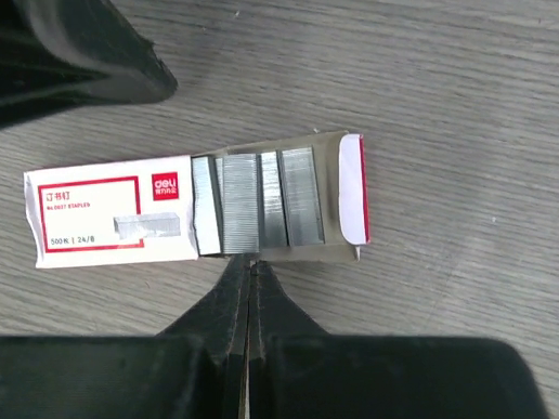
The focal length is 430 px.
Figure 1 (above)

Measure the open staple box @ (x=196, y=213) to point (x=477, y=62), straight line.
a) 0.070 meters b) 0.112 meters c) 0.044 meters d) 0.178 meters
b
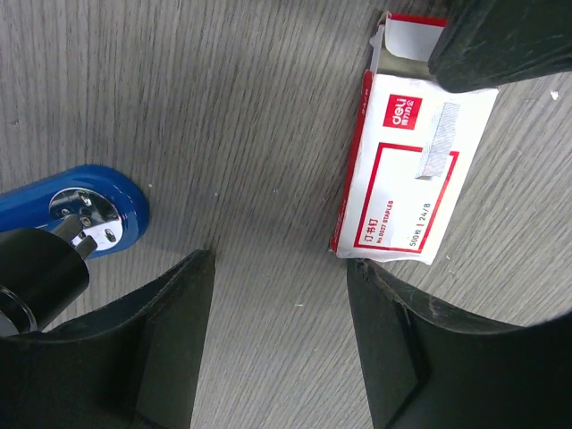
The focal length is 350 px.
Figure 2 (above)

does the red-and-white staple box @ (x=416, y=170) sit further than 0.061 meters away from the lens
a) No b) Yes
b
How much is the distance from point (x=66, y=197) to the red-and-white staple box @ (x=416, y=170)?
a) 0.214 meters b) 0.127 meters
b
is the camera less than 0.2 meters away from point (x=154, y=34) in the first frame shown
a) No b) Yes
b
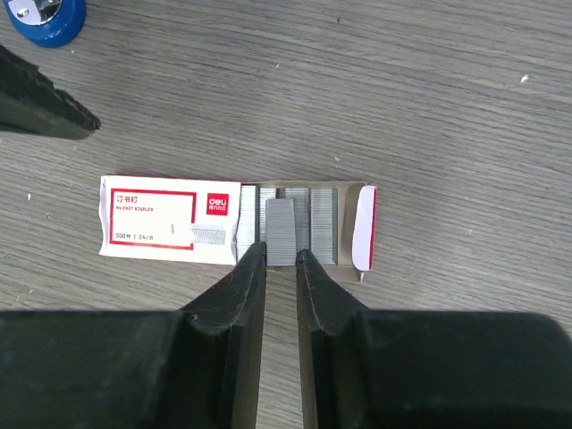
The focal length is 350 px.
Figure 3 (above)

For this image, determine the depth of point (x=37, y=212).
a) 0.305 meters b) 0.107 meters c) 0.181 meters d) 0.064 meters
c
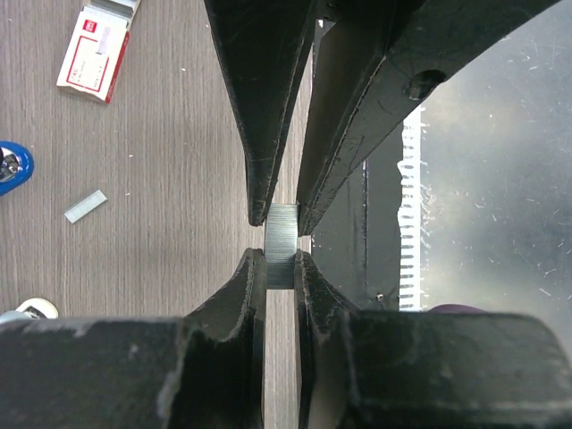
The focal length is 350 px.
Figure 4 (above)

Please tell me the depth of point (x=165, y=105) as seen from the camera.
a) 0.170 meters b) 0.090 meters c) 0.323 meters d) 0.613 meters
c
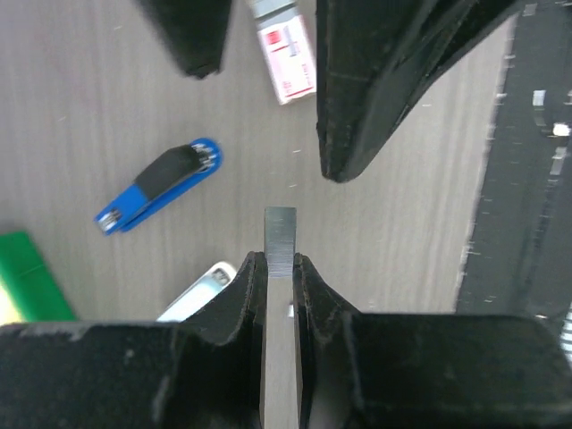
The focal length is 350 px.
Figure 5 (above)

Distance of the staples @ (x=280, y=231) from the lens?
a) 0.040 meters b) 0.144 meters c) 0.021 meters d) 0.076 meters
b
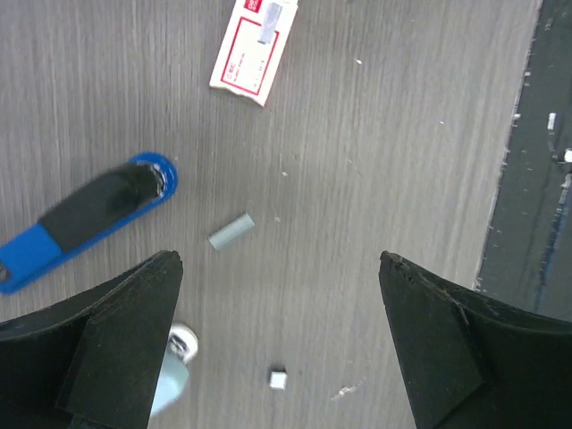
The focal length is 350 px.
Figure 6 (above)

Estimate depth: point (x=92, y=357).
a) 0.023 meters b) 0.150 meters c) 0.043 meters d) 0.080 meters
d
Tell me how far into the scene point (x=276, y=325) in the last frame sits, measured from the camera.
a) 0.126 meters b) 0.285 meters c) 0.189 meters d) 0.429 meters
b
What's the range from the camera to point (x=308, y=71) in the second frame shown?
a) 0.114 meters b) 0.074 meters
a
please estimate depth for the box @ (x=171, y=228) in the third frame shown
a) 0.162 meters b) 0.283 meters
a
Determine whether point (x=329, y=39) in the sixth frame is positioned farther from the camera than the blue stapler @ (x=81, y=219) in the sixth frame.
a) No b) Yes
b
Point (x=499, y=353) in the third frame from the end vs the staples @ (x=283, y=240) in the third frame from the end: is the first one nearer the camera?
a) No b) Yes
b
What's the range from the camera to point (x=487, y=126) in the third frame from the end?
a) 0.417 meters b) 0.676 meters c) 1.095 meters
a
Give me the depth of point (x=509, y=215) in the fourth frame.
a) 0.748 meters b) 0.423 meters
b
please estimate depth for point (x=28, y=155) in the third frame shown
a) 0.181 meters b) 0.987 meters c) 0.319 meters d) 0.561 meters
a
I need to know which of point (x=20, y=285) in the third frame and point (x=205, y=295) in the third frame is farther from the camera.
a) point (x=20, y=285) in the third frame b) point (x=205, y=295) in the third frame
a
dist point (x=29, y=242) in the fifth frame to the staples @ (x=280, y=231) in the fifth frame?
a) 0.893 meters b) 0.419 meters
b
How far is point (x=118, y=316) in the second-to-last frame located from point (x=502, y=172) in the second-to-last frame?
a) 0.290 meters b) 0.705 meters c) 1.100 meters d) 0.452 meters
d
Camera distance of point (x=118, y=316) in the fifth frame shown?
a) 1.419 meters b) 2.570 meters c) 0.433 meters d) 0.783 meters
c
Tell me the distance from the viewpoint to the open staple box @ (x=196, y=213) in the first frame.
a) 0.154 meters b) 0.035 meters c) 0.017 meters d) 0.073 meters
a
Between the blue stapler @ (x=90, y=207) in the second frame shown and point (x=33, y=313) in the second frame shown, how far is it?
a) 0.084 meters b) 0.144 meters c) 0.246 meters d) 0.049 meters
d
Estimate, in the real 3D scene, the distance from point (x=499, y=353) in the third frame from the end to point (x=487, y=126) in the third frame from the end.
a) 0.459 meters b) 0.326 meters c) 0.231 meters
a
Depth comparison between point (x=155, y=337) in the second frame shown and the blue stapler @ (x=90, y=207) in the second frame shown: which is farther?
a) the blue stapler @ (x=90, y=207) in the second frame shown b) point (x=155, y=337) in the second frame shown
a
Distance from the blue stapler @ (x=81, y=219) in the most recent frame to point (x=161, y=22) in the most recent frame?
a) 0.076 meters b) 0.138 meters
b
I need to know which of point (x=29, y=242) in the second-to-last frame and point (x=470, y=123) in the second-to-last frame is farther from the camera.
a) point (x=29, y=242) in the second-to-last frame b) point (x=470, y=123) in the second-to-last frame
a
